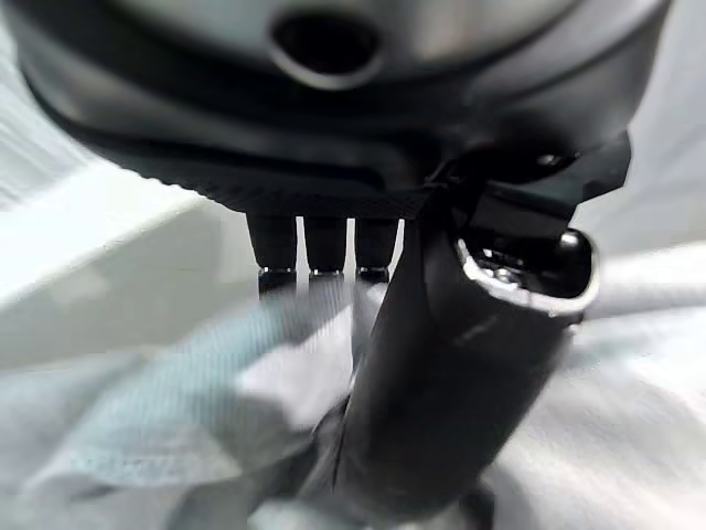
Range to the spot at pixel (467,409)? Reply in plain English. The camera sees the spot at pixel (467,409) at a depth of 6.9 centimetres.
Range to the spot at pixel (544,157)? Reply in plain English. The camera sees the spot at pixel (544,157) at a depth of 6.0 centimetres.
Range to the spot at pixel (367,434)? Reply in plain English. The camera sees the spot at pixel (367,434) at a depth of 8.6 centimetres.
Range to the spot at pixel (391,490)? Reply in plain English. The camera sees the spot at pixel (391,490) at a depth of 9.0 centimetres.
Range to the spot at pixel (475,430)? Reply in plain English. The camera sees the spot at pixel (475,430) at a depth of 7.2 centimetres.
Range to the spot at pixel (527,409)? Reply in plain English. The camera sees the spot at pixel (527,409) at a depth of 7.3 centimetres.
